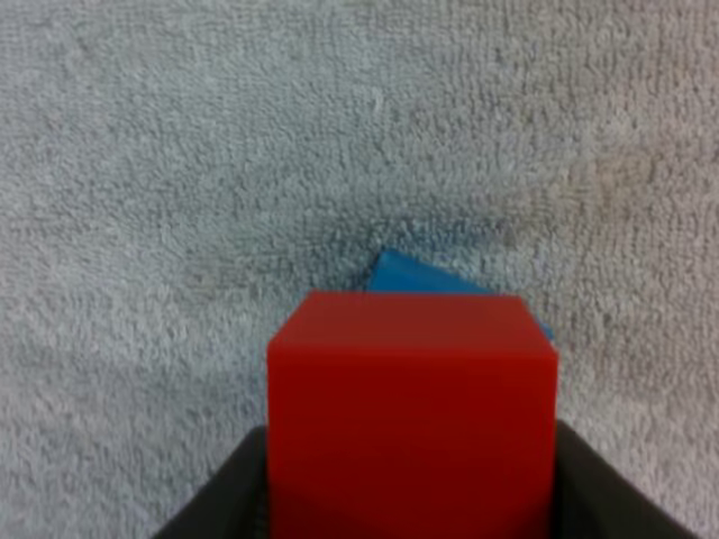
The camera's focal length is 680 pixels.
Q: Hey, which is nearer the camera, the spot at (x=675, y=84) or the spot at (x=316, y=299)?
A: spot at (x=316, y=299)
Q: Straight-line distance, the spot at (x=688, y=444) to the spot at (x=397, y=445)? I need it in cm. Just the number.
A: 13.4
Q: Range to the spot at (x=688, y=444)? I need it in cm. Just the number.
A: 19.2
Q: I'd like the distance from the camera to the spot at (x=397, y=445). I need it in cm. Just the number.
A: 9.2
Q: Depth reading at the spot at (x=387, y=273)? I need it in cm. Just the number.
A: 15.7
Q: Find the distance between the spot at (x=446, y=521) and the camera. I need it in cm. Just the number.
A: 9.2
